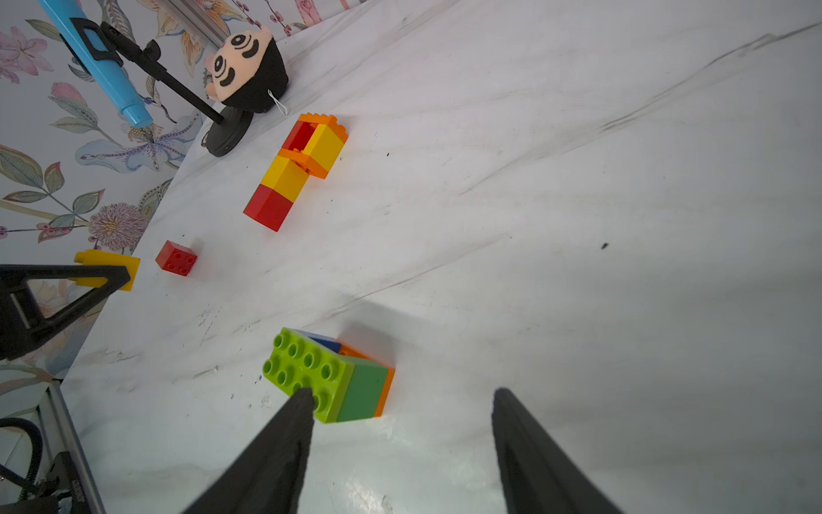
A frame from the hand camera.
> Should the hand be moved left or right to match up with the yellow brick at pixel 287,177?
left
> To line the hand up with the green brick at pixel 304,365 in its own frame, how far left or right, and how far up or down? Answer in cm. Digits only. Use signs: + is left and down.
6.0, 4.9
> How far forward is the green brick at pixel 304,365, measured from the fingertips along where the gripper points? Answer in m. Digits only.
0.062
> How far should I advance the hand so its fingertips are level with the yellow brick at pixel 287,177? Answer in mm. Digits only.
270
